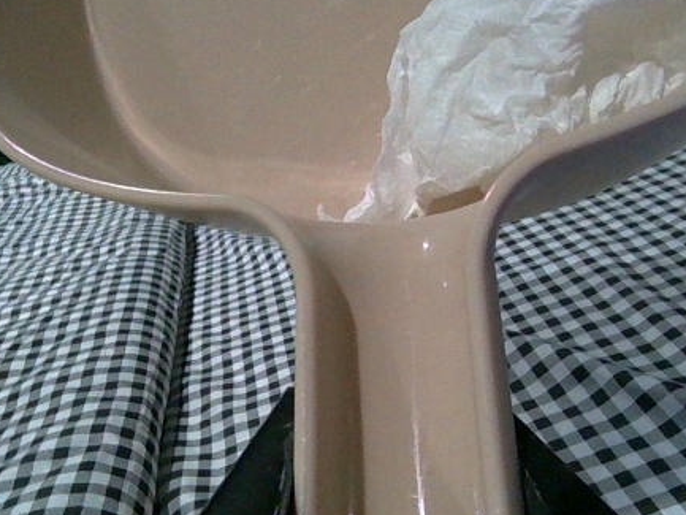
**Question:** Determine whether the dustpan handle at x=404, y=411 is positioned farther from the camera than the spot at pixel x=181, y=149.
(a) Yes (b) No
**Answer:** b

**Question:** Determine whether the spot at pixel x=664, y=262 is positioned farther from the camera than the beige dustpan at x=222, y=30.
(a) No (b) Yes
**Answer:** b

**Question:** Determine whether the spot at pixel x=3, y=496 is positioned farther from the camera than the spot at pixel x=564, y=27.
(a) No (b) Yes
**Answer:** b

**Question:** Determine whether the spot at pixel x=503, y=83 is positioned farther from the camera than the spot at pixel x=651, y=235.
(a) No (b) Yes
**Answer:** a

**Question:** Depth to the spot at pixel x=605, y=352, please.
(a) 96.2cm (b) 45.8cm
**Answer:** b

